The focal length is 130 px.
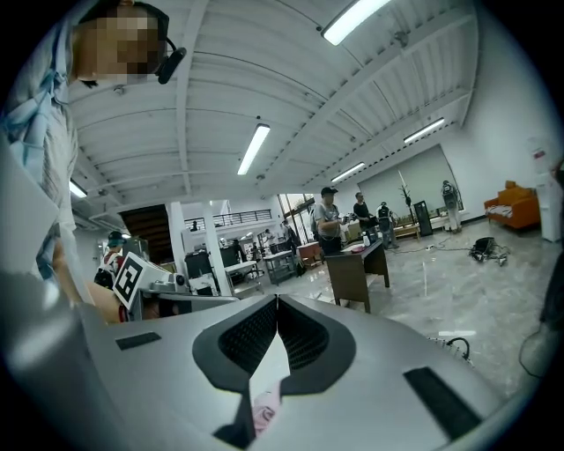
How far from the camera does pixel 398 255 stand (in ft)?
8.162

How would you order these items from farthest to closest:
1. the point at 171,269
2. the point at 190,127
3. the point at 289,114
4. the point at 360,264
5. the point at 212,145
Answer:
1. the point at 171,269
2. the point at 212,145
3. the point at 289,114
4. the point at 190,127
5. the point at 360,264

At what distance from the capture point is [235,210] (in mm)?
4848

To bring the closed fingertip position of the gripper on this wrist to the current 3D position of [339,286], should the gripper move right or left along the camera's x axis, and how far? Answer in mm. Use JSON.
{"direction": "right", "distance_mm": 746}

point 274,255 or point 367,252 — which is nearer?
point 367,252

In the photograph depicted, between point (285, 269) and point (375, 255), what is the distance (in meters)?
2.537

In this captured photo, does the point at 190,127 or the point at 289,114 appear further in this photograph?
the point at 289,114

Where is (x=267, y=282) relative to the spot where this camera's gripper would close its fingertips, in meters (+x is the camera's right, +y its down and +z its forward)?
(-0.297, 1.492, 3.562)

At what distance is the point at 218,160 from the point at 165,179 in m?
1.230

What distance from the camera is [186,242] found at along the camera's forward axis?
12.214ft

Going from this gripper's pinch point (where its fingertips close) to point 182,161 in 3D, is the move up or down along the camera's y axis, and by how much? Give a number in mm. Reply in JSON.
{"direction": "up", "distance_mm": 1157}

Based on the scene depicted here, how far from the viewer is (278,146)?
2421 mm

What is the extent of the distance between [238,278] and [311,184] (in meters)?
4.113

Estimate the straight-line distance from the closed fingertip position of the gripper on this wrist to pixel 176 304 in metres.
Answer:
0.117

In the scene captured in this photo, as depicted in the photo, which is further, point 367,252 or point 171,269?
point 171,269

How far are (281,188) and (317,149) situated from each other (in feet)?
5.794

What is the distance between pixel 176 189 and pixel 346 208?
5728 millimetres

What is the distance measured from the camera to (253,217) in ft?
16.042

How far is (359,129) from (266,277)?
4507mm

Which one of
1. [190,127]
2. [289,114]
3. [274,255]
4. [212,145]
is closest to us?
[190,127]

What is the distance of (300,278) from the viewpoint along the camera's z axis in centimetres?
334.1

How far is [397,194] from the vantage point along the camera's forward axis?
3.540 meters

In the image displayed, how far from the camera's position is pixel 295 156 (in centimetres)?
286.9

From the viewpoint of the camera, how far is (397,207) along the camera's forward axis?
3.634 m

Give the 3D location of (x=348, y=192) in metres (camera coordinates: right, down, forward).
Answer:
(2.801, -1.453, 4.795)

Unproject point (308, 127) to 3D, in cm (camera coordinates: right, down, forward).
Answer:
(52.7, -173.9, 190.4)

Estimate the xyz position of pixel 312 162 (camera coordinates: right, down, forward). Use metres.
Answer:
(0.933, -1.807, 3.309)
